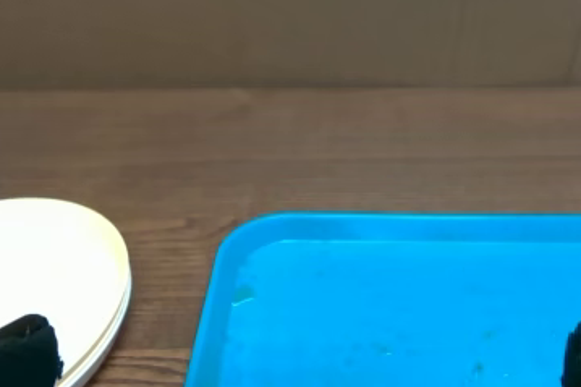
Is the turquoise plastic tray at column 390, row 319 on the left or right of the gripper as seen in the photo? right
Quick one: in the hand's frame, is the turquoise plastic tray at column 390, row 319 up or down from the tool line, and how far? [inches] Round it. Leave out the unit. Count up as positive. -6
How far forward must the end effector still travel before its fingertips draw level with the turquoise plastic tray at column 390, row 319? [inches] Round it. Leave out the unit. 7
